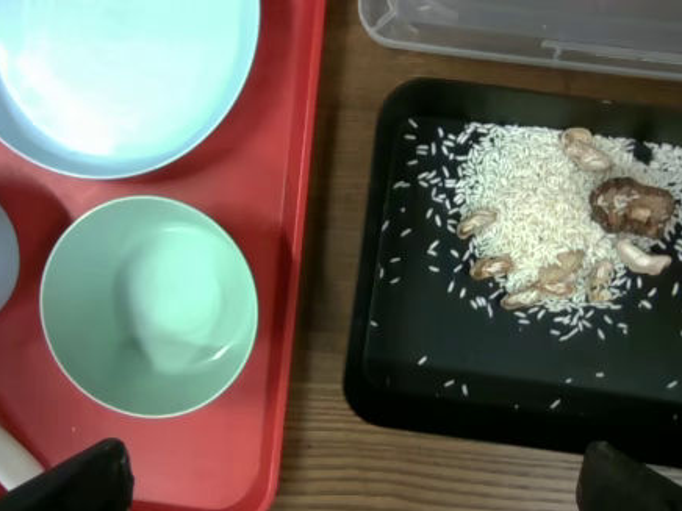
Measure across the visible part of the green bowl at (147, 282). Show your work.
Physical size ≈ 11.9 cm
Edge pixels: (149, 197), (149, 416)
Apparent size = 416 - 197 = 219 px
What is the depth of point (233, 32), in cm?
29.4
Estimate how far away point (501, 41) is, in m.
0.286
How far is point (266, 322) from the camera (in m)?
0.313
